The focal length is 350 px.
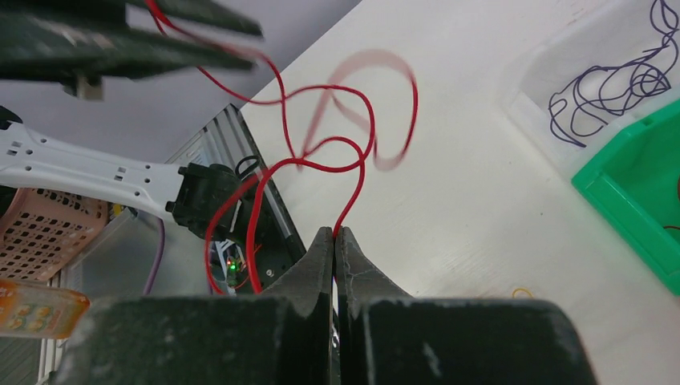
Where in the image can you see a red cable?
[362, 120]

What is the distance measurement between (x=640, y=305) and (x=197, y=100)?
720 mm

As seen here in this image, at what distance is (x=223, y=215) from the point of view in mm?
433

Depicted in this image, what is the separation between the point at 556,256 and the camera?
33.4cm

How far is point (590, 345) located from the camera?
29.6cm

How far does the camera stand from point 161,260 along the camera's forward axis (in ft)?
2.033

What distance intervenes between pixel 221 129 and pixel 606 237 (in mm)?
634

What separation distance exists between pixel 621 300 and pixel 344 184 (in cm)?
32.5

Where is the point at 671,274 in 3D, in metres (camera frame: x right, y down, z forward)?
(0.255, 0.062, 0.264)

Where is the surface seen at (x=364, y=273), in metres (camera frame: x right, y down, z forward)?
(0.007, 0.021, 0.093)

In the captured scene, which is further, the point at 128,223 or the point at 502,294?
the point at 128,223

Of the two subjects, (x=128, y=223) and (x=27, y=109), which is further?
(x=128, y=223)

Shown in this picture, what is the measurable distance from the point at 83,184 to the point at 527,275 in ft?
1.581

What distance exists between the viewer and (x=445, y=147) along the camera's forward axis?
1.441 ft

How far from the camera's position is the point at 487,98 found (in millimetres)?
438

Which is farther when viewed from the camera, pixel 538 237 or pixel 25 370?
pixel 25 370

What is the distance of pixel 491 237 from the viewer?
371mm

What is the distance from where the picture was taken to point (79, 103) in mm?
593
